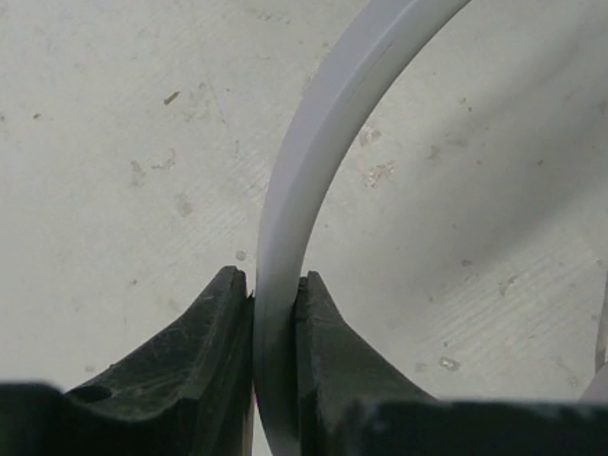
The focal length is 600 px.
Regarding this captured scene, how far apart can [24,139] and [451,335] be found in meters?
0.31

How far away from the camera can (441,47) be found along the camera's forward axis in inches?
13.77

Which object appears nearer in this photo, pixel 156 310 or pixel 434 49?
pixel 434 49

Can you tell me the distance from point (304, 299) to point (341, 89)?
0.04 meters

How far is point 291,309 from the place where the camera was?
124mm

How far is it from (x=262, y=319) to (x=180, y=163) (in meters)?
0.28

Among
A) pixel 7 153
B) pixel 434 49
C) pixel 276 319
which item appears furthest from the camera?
pixel 7 153

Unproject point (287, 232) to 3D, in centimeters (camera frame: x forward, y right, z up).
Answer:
(11.8, -0.3, -0.1)

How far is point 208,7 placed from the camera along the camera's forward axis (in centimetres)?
37.2

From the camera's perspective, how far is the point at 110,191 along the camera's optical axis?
0.40 metres

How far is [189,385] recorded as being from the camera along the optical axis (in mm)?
78

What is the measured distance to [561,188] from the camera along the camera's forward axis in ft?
1.14

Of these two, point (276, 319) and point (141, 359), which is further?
point (276, 319)

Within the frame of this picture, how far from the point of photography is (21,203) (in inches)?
16.18

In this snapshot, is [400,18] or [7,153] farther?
[7,153]

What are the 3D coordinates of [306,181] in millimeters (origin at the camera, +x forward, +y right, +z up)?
(112, 1, 9)

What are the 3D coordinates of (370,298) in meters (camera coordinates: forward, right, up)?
(0.375, 0.041, -0.043)

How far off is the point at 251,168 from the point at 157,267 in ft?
0.30

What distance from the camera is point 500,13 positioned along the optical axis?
0.34 m

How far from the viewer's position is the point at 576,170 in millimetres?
344

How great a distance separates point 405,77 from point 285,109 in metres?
0.07

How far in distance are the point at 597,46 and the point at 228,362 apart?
324 millimetres

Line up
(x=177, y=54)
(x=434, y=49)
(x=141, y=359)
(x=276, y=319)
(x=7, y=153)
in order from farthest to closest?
(x=7, y=153) > (x=177, y=54) > (x=434, y=49) > (x=276, y=319) > (x=141, y=359)
